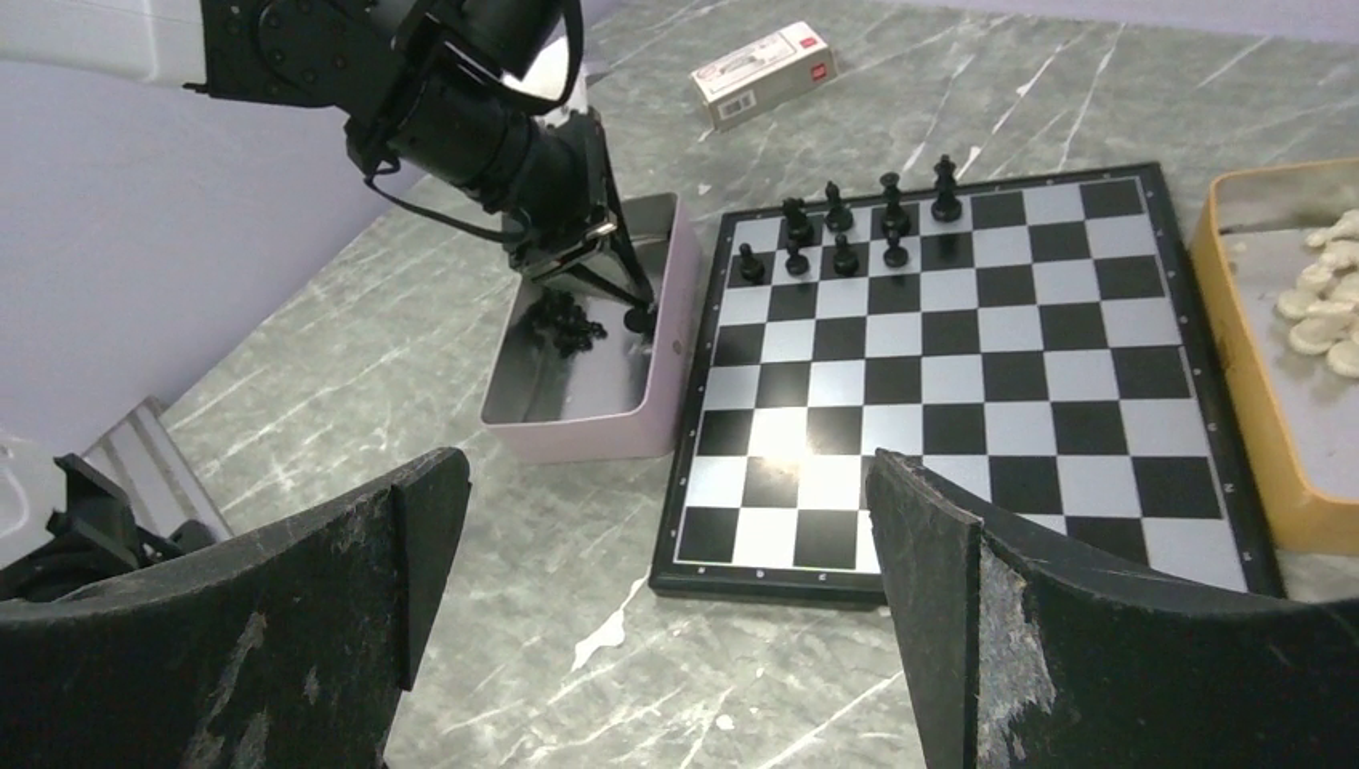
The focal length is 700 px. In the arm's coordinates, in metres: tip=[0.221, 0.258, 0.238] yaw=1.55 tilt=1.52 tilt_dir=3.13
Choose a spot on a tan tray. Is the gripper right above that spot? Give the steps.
Tan tray: at (1271, 204)
Where the gripper would land: (832, 706)
Offset right in the picture: about 0.273 m
Offset up in the picture: about 0.230 m
Picture right, in the arm's axes = (cos(yaw), sin(yaw)) = (cos(1.55), sin(1.55)) = (0.021, 1.000)
Picture up, in the arm's axes = (-sin(yaw), cos(yaw)) = (-1.000, 0.021)
Move = offset right * picture right + offset up * picture up = 0.273 * (0.021, 1.000) + 0.230 * (-1.000, 0.021) = (-0.224, 0.278) m
New position = tip + move = (0.221, 0.258) + (-0.224, 0.278) = (-0.003, 0.536) m
Distance to move = sqrt((-0.224)^2 + 0.278^2) = 0.357 m
Lined up (within 0.02 m)? 0.357 >= 0.02, so no
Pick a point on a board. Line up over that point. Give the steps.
Board: at (1007, 359)
Where the gripper would land: (832, 706)
Offset right in the picture: about 0.119 m
Offset up in the picture: about 0.164 m
Picture right, in the arm's axes = (cos(yaw), sin(yaw)) = (cos(1.55), sin(1.55)) = (0.021, 1.000)
Picture up, in the arm's axes = (-sin(yaw), cos(yaw)) = (-1.000, 0.021)
Move = offset right * picture right + offset up * picture up = 0.119 * (0.021, 1.000) + 0.164 * (-1.000, 0.021) = (-0.162, 0.122) m
New position = tip + move = (0.221, 0.258) + (-0.162, 0.122) = (0.059, 0.380) m
Distance to move = sqrt((-0.162)^2 + 0.122^2) = 0.203 m
Lined up already (within 0.02 m)? 0.203 >= 0.02, so no
